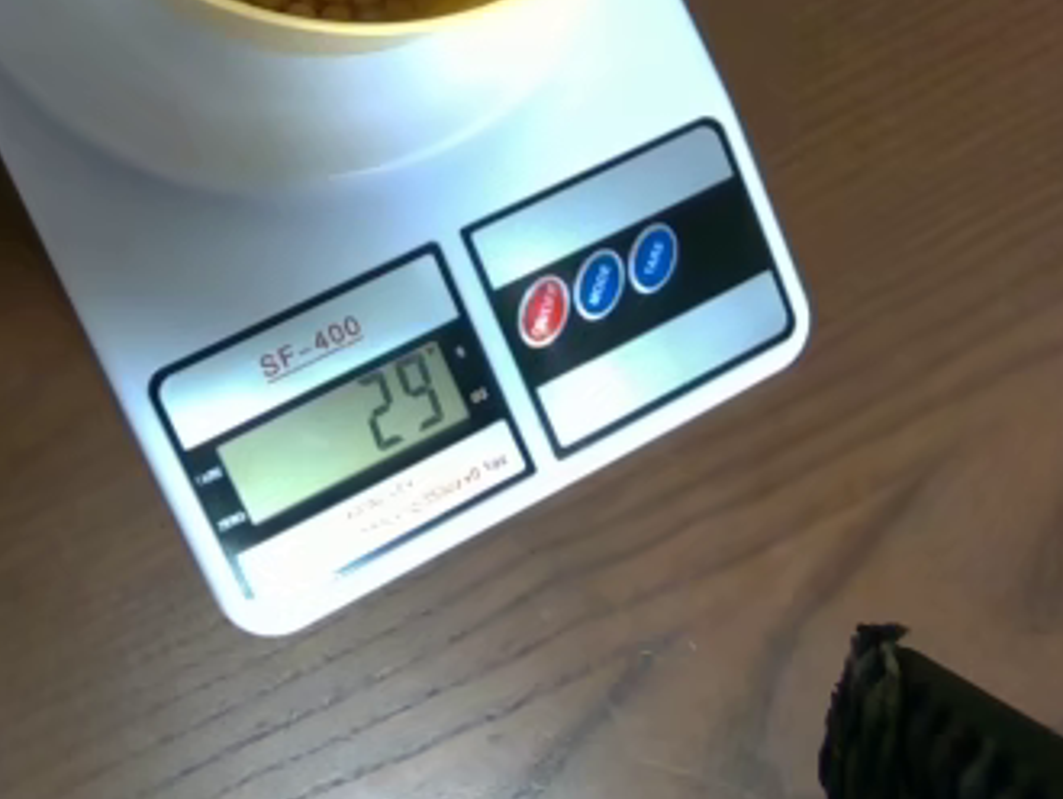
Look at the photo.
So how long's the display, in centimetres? 5.2
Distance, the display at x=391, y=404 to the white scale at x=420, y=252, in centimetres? 3.3
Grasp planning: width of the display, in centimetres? 1.8
